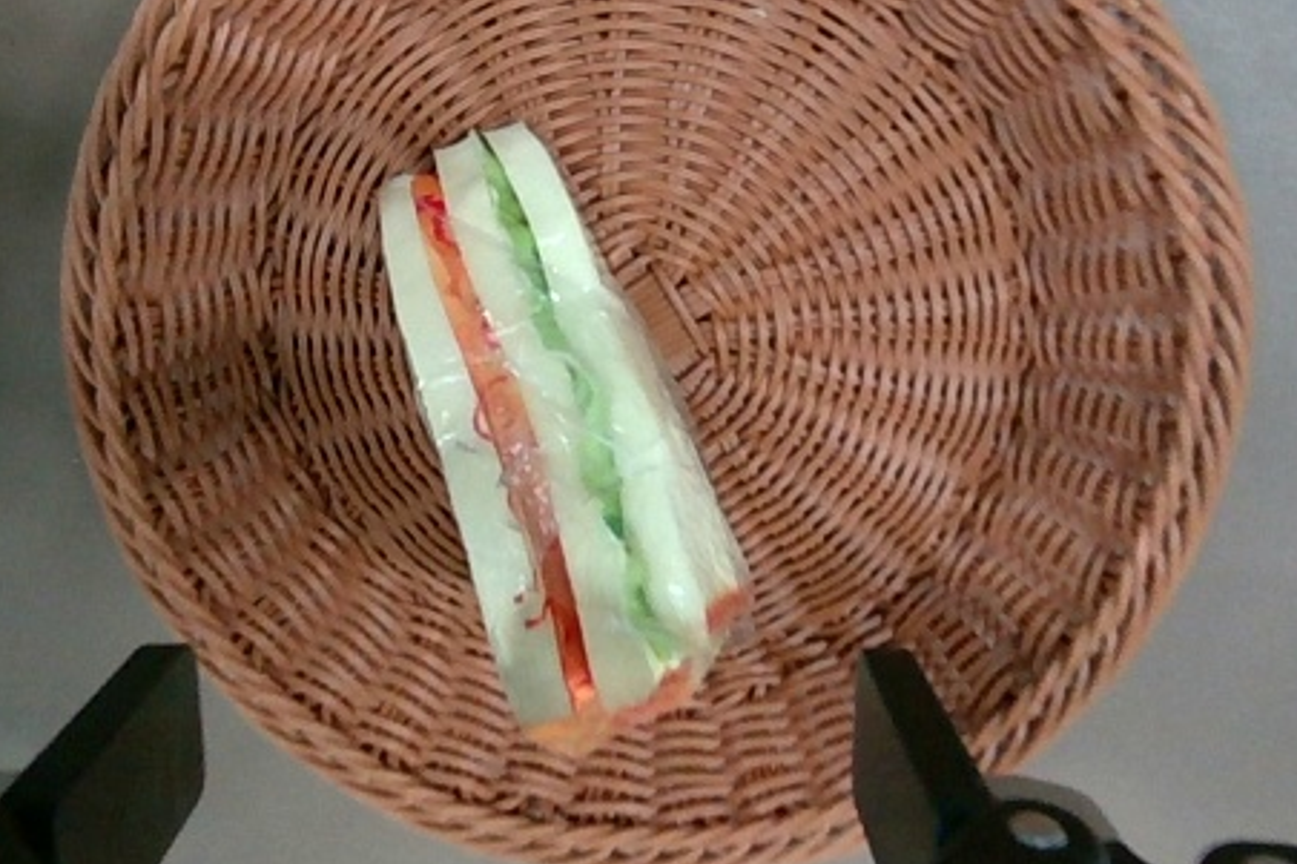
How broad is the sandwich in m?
0.053 m

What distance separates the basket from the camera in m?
0.296 m

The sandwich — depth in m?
0.238 m

